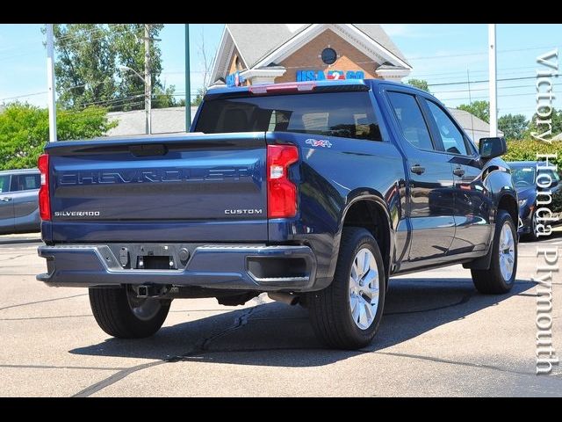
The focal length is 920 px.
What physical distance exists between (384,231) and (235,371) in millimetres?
1935

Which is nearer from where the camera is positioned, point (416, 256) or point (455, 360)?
point (455, 360)

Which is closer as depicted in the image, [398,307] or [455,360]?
[455,360]

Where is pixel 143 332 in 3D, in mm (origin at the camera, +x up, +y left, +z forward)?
(-994, 1123, 7484)

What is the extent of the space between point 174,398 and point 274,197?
1491 mm

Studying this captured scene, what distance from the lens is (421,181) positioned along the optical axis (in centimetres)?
782

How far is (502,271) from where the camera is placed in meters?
9.59

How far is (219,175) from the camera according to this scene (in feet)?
19.8

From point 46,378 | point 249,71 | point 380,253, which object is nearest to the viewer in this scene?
point 46,378

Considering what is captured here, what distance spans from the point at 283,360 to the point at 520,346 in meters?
1.77

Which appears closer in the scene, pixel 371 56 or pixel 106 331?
pixel 106 331

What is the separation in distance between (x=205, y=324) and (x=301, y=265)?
2.26 m

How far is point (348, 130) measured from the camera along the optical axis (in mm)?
7754

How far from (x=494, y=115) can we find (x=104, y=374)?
2096cm

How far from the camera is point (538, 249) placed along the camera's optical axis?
618 inches

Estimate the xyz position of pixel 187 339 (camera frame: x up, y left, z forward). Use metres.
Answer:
(-1.03, 0.75, 7.33)

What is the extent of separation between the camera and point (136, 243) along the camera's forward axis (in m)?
6.37

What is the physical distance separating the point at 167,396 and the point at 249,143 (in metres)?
1.72

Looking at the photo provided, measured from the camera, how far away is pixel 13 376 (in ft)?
19.5

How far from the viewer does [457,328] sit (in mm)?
7574

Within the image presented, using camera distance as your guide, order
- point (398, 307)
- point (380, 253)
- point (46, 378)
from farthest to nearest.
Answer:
point (398, 307), point (380, 253), point (46, 378)

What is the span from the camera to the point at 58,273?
21.5 ft

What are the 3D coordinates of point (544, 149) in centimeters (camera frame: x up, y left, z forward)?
(169, -721, 2502)
